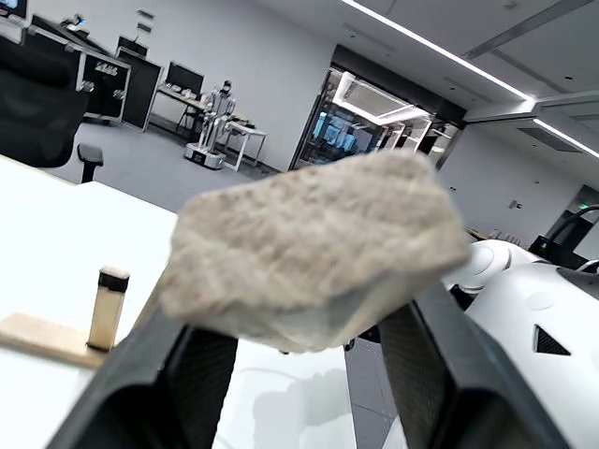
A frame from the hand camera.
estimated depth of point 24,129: 1.287 m.
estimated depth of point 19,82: 1.301 m.
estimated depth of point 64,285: 0.421 m.
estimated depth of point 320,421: 0.401 m.
